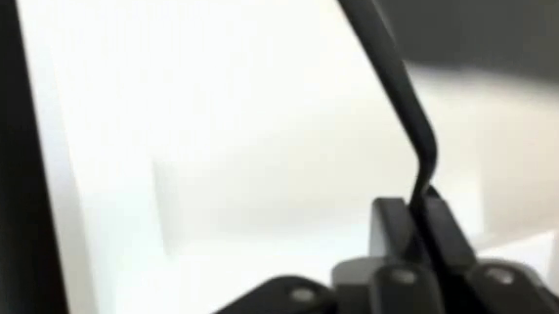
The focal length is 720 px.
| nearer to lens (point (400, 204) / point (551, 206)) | point (400, 204) |
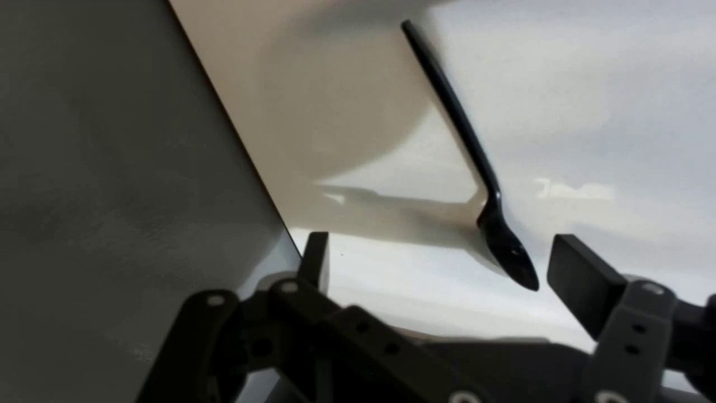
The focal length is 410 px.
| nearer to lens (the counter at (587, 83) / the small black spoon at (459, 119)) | counter |
